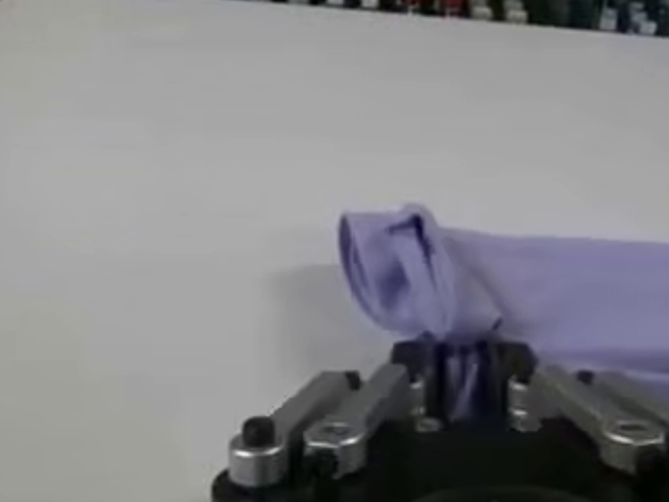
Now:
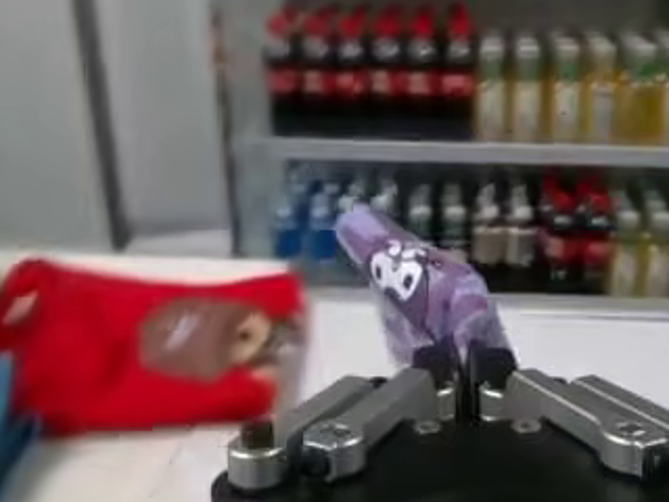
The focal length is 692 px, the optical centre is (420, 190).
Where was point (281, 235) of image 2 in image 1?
hidden
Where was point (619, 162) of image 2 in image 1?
out of view
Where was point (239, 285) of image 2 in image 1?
out of view
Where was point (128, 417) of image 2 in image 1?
out of view
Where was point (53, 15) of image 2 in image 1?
out of view
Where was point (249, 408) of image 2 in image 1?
out of view
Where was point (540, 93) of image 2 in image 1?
out of view
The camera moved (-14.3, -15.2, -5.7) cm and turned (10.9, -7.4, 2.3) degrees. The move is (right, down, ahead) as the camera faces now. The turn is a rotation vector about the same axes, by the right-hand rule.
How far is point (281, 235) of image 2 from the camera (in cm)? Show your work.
In image 1: hidden, so can't triangulate
Depth ≈ 150.0 cm
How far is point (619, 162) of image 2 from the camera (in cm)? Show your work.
In image 1: out of view, so can't triangulate
Depth ≈ 138.2 cm
